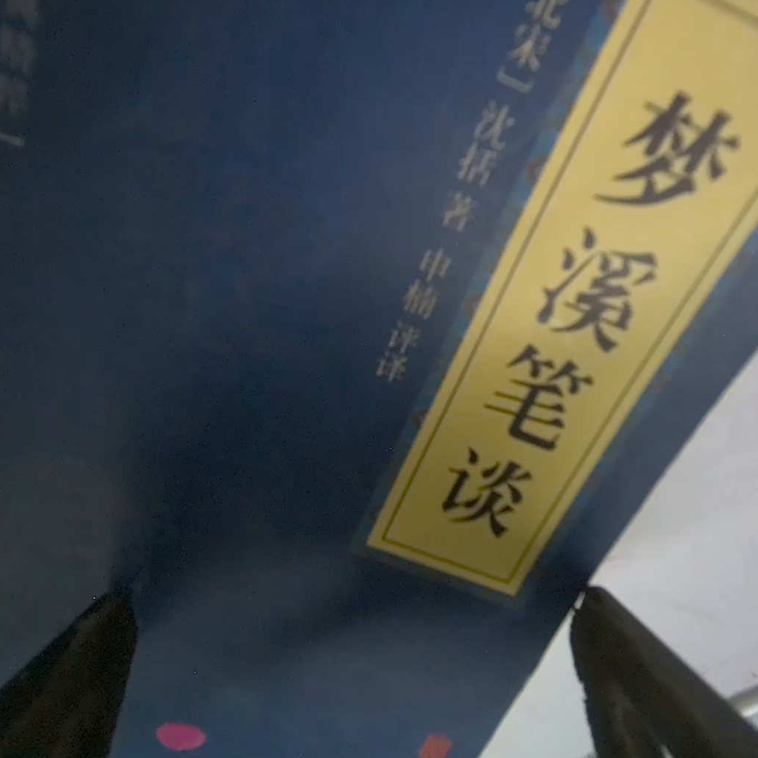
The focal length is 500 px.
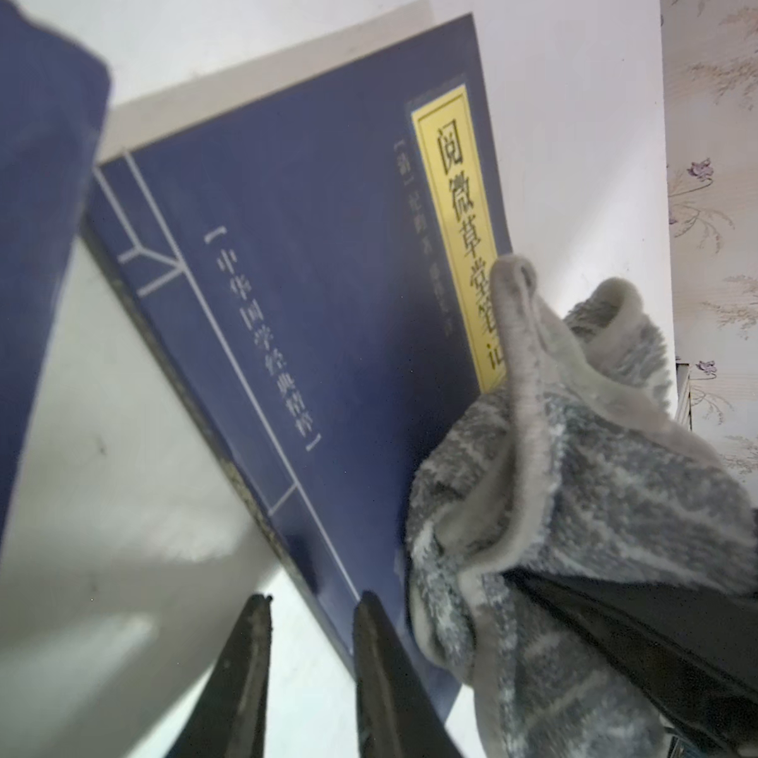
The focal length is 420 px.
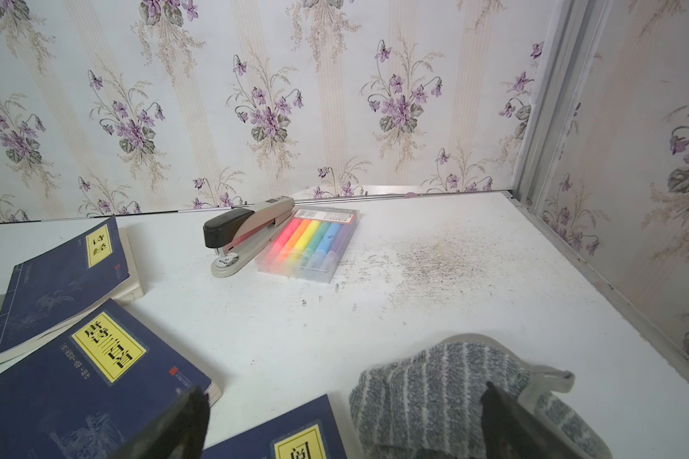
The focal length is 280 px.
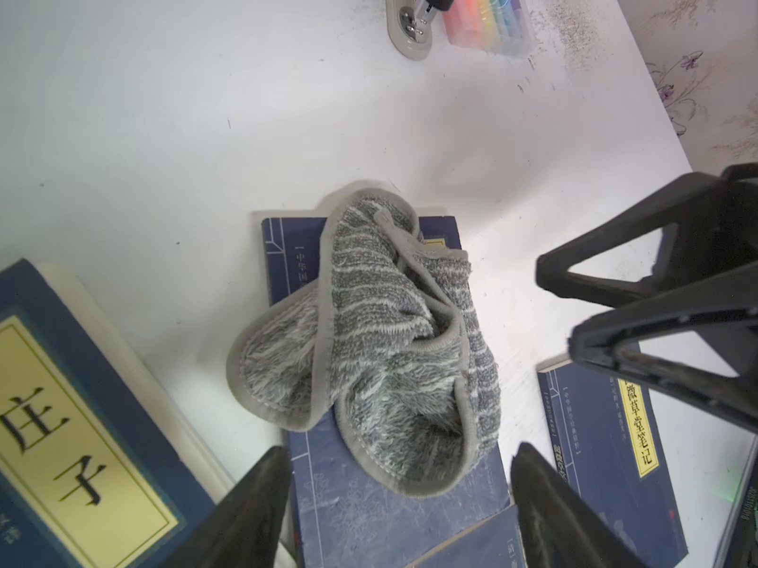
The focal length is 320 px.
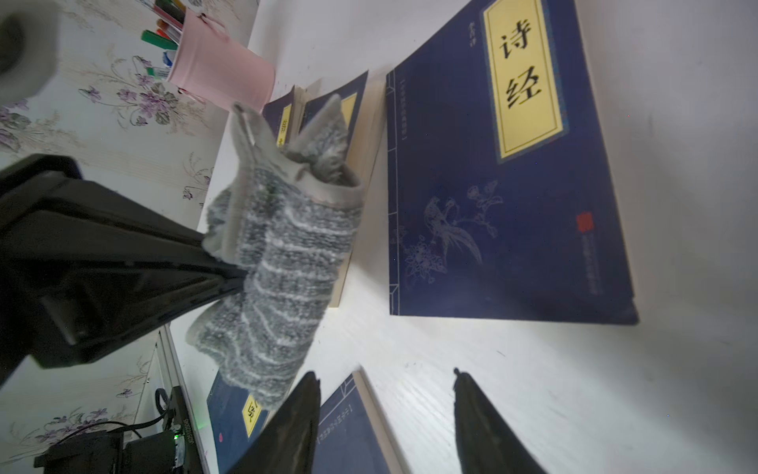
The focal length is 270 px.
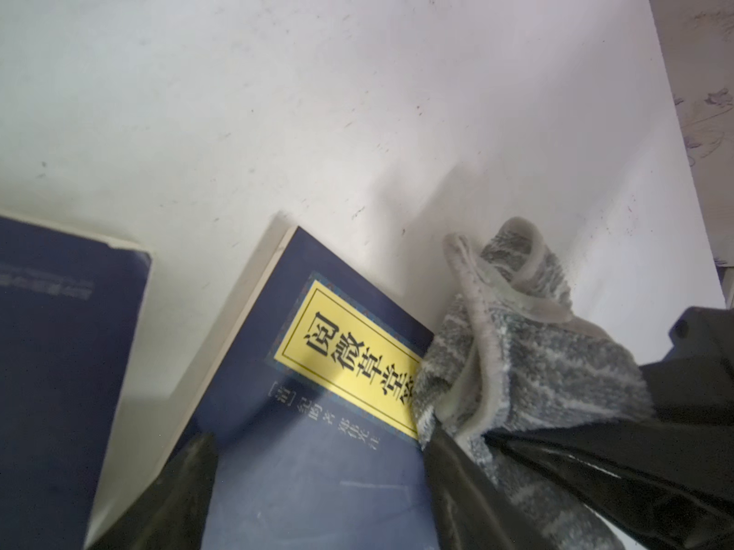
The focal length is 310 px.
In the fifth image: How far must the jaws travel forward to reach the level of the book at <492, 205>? Approx. 7.2 centimeters.
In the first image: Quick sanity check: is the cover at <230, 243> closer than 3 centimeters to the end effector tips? No.
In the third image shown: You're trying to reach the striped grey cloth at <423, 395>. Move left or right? Right.
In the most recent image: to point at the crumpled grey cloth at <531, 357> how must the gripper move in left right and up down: 8.6 centimeters right, 0.0 centimeters up.
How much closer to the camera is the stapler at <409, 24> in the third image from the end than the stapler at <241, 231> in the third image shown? 10.7 centimeters.
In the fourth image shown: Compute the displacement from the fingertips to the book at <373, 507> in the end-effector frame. 1.8 centimeters left, 9.3 centimeters down, 4.0 centimeters forward.
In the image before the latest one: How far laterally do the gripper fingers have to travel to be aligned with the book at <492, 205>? 6.1 centimeters right.
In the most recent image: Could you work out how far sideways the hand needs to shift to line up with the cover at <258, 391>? 2.4 centimeters left.
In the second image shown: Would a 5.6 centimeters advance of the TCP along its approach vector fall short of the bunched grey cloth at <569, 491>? No.
